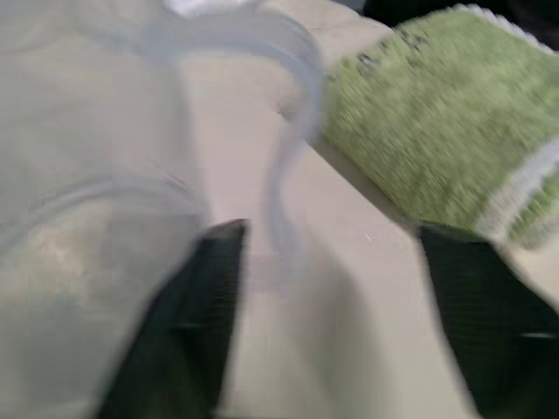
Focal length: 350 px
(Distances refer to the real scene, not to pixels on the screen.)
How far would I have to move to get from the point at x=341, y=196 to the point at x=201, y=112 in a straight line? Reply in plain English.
Roughly 4.0 in.
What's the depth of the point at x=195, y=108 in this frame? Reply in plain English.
It's 8.3 in away.
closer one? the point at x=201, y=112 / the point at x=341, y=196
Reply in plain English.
The point at x=341, y=196 is closer.
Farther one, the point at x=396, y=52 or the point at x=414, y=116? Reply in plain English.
I think the point at x=396, y=52.
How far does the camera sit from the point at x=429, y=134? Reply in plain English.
It's roughly 6.1 in from the lens.
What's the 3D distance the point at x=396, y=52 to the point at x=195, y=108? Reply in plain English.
Best guess: 4.8 in.
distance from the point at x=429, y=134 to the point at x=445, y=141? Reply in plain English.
About 0.3 in apart.
